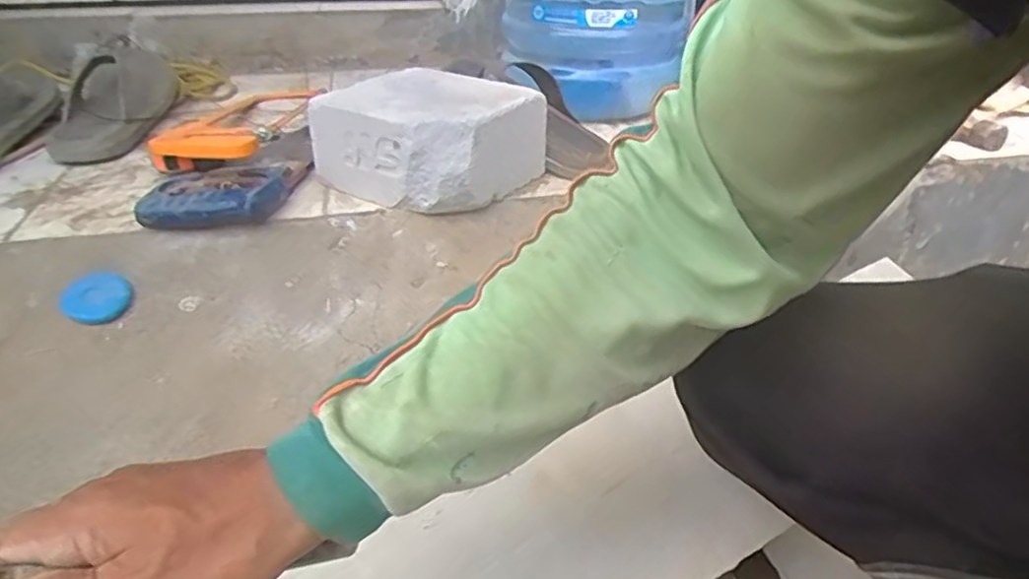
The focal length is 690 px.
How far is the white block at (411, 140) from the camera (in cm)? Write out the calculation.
Edges: (311, 140), (546, 140)
Physical size ~ 26.3 cm
Size in pixels = 546 - 311 = 235 px
Depth = focal length * physical size / size in pixels = 690 * 26.3 / 235 = 77.2 cm
